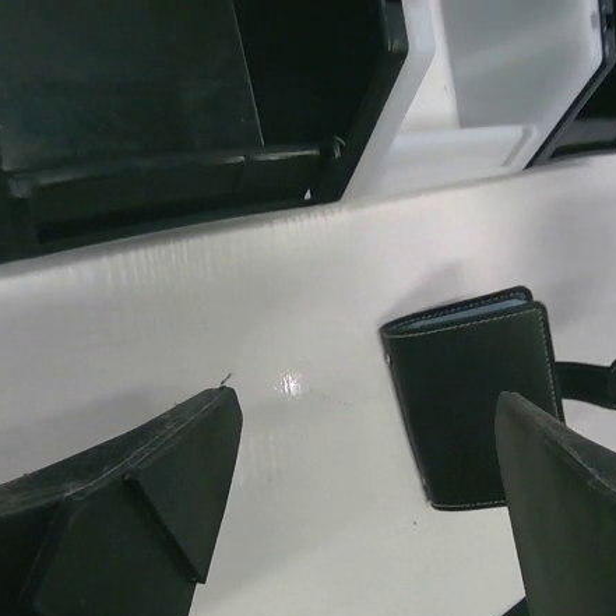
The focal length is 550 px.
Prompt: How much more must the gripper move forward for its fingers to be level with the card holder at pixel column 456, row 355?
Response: 3.1 inches

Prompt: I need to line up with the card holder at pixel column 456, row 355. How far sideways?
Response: 1.5 inches right

